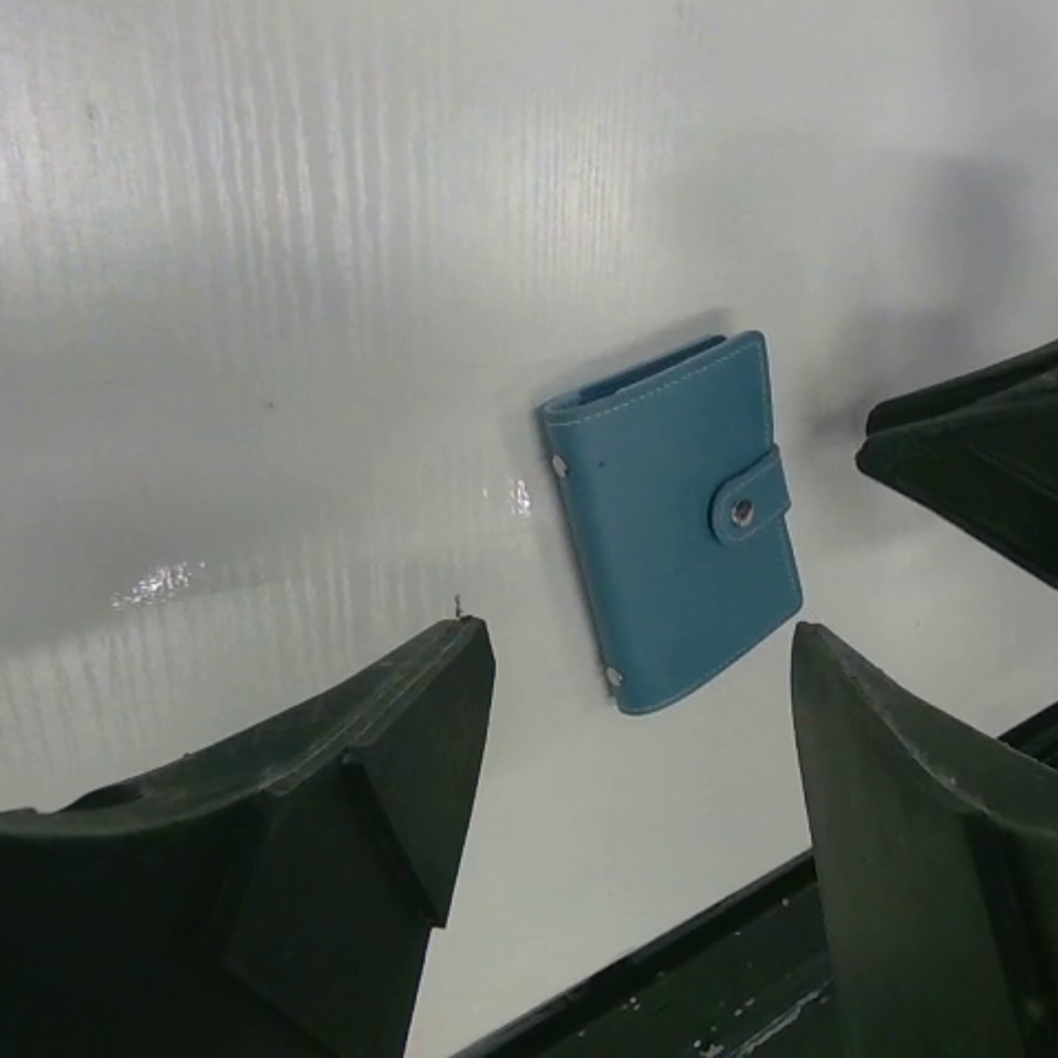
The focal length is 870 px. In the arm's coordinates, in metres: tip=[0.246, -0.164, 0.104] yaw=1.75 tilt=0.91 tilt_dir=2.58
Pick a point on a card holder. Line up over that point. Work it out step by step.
Card holder: pixel (666, 461)
Spot straight below the gripper: (395, 518)
Offset right in the image ≈ 0.078 m
Offset up in the image ≈ 0.007 m
Image right, in the arm's axes = (cos(yaw), sin(yaw)) = (cos(1.75), sin(1.75)) = (-0.178, 0.984)
Image up, in the arm's axes = (-sin(yaw), cos(yaw)) = (-0.984, -0.178)
Move = offset right × image right + offset up × image up = 0.078 × (-0.178, 0.984) + 0.007 × (-0.984, -0.178) = (-0.021, 0.076) m
Goal = tip + move = (0.246, -0.164) + (-0.021, 0.076) = (0.225, -0.088) m
Distance to move = √((-0.021)² + 0.076²) = 0.079 m
Lined up to begin with (within 0.02 m)? 0.079 ≥ 0.02, so no
